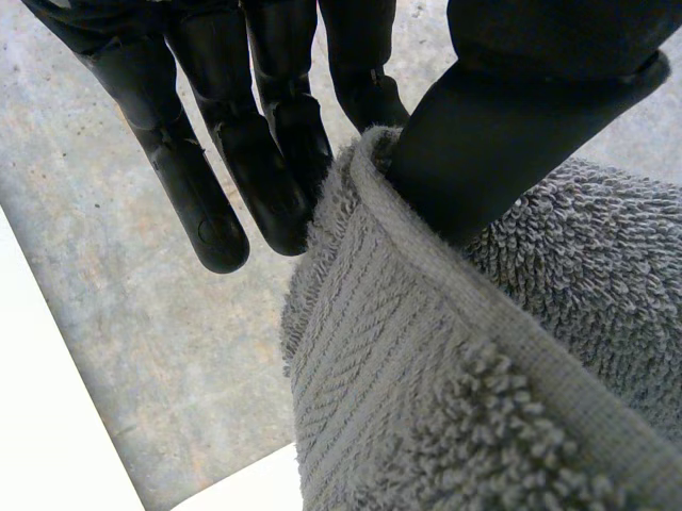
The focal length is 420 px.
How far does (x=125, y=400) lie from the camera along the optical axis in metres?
0.636

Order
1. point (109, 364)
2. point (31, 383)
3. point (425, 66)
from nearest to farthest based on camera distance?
point (31, 383) → point (109, 364) → point (425, 66)

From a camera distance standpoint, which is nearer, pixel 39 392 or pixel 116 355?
pixel 39 392

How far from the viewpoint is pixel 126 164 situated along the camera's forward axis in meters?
0.653

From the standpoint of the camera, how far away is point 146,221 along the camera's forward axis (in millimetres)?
653

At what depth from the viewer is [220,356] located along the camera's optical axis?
658 mm

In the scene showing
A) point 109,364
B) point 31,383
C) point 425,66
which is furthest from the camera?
point 425,66

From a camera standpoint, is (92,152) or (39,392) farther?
(92,152)

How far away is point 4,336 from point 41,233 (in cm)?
16.3

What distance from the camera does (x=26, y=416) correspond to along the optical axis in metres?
0.520

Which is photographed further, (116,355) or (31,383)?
(116,355)

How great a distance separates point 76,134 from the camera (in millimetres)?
645

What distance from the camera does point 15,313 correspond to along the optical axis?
1.909 ft

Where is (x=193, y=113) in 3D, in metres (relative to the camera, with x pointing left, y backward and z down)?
(0.242, -0.678, -0.238)

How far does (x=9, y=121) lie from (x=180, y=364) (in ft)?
1.488

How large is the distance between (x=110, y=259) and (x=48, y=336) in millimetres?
138

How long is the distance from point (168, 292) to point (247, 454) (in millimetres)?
283

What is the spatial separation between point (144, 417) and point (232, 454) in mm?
147

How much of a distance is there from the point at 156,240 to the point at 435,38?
58.9 centimetres

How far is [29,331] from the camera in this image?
0.585 m

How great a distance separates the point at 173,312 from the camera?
0.652 m

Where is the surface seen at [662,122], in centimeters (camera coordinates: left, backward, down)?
(-61.1, -79.0, -26.0)

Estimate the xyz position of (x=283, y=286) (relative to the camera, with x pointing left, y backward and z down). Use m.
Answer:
(0.094, -0.677, 0.045)
